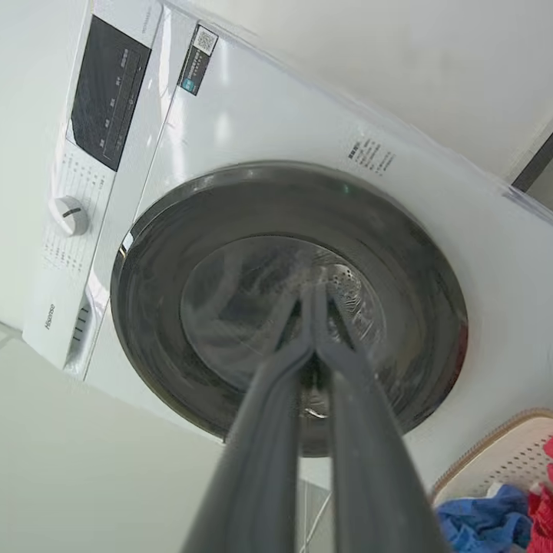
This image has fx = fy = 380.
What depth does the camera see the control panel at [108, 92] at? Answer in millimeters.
Around 430 mm
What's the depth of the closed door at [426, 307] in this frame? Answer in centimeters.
Around 46.7 cm
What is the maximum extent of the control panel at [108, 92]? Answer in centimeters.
Around 14.8 cm
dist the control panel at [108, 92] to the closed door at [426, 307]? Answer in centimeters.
Around 45.2 cm
